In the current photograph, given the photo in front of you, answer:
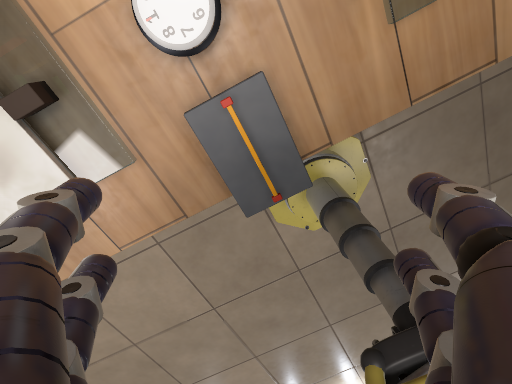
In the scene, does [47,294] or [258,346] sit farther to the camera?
[258,346]

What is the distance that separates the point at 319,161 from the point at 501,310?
1241mm

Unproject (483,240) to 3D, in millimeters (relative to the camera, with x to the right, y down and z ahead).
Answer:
(85, 18, 103)

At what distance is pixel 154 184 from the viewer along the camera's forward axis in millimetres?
492

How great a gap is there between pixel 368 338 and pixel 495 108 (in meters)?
1.776

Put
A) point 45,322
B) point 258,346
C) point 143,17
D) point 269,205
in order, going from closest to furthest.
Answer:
1. point 45,322
2. point 143,17
3. point 269,205
4. point 258,346

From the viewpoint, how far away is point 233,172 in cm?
48.3

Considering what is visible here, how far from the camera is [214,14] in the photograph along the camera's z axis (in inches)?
13.91

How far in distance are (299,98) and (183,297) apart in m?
1.634

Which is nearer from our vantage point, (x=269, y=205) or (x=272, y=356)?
(x=269, y=205)

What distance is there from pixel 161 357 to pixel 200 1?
7.421 ft

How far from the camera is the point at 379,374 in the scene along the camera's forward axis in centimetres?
52.4

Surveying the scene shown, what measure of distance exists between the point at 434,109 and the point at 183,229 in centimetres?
144.9

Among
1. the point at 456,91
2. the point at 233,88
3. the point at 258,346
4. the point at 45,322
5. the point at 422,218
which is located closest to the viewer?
the point at 45,322

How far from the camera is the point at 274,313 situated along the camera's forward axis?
1.922 meters

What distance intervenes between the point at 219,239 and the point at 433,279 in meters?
1.478

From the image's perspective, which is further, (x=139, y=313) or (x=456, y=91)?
(x=139, y=313)

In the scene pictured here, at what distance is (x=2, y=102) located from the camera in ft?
1.223

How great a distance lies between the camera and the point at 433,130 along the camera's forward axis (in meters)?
1.447

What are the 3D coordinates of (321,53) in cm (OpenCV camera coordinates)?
(10.1, -21.4, 42.8)

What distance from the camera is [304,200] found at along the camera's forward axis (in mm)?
1359

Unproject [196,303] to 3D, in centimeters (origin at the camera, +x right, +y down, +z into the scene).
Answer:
(-38.5, 72.2, 179.7)

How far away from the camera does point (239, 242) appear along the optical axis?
1.622m
